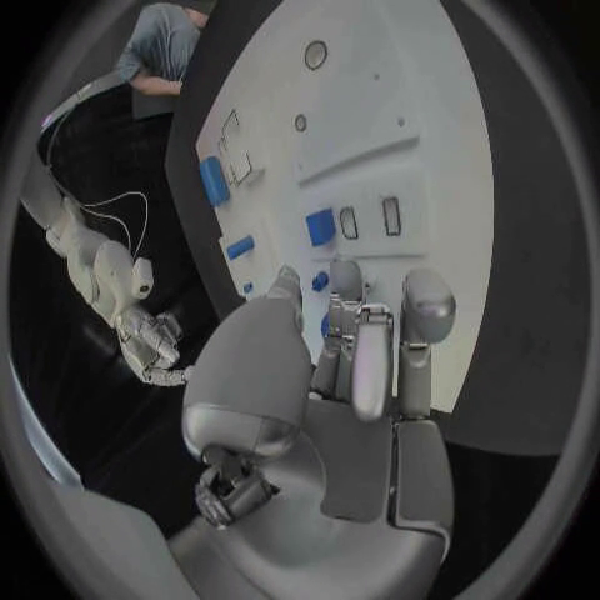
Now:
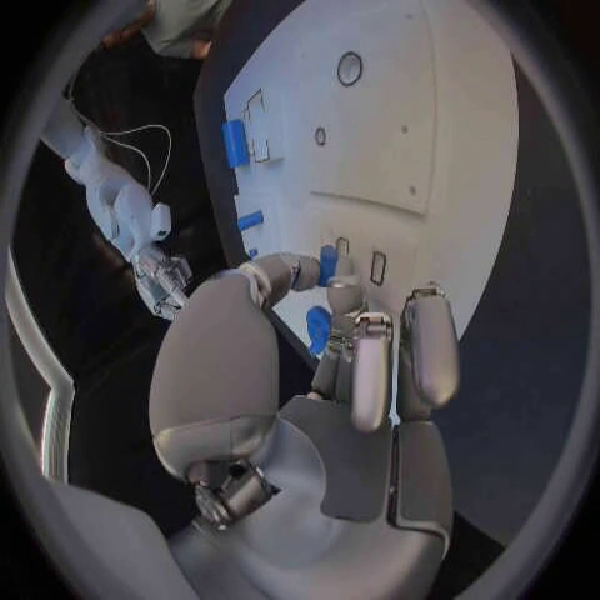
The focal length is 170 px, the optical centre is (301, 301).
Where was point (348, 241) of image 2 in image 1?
[352, 209]
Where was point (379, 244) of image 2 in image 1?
[384, 191]
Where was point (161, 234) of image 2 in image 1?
[144, 290]
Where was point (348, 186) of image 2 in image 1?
[338, 152]
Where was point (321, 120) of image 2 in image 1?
[299, 110]
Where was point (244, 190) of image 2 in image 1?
[228, 228]
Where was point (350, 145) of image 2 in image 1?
[331, 115]
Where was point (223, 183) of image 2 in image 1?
[205, 235]
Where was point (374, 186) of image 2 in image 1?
[364, 138]
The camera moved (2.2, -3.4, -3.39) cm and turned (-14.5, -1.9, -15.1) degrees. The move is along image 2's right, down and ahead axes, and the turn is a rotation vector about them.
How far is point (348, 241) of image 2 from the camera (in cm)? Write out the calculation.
Match in image 1: (352, 209)
Lens distortion: too large to triangulate
Depth ≈ 14.0 cm
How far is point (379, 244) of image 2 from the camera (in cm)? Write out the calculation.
Match in image 1: (384, 191)
Lens distortion: too large to triangulate
Depth ≈ 11.8 cm
